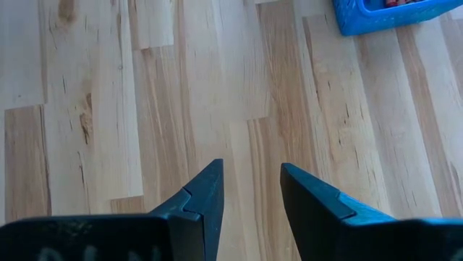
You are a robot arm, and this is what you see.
<question>how far to strafe and how far to raise or lower to aim at the blue basket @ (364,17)
(Unit: inches) Answer in a sentence.</question>
<answer>Go 3.5 inches to the right and 2.9 inches up.</answer>
<question>9 inches forward along the gripper axis — would that still leave it short of the blue basket? Write 1 for yes and 0 for no.</question>
<answer>0</answer>
